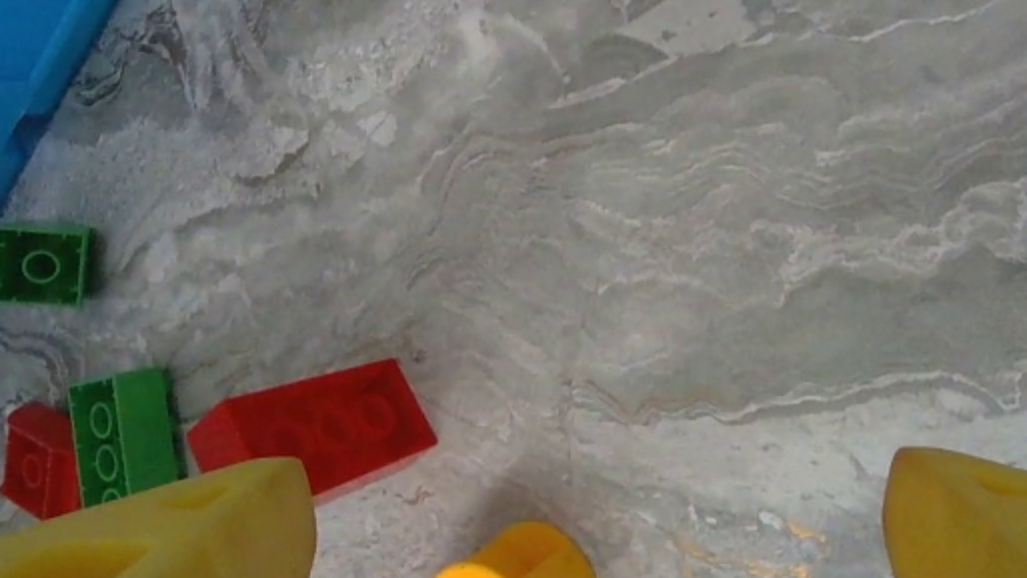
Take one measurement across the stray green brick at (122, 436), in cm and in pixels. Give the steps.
Real size ≈ 3.8 cm
Opposite edges: (75, 444), (176, 428)
Apparent size = √((176 − 75)² + (444 − 428)²) = 102 px
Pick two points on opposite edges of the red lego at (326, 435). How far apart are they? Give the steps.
Real size ≈ 6.5 cm
Opposite edges: (200, 466), (422, 412)
Apparent size = √((422 − 200)² + (466 − 412)²) = 228 px
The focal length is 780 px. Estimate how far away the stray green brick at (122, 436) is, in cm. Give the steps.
Distance from the camera = focal length × real size / apparent size = 780 × 3.8 / 102 = 29.1 cm
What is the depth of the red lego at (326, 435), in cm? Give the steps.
Distance from the camera = focal length × real size / apparent size = 780 × 6.5 / 228 = 22.2 cm
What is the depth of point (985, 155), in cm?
17.3
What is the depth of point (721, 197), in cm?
20.2
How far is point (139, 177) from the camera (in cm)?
31.7
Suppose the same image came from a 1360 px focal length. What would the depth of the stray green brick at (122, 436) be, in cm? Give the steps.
Distance from the camera = focal length × real size / apparent size = 1360 × 3.8 / 102 = 50.7 cm
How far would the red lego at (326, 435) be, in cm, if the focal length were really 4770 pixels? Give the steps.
Distance from the camera = focal length × real size / apparent size = 4770 × 6.5 / 228 = 136.0 cm
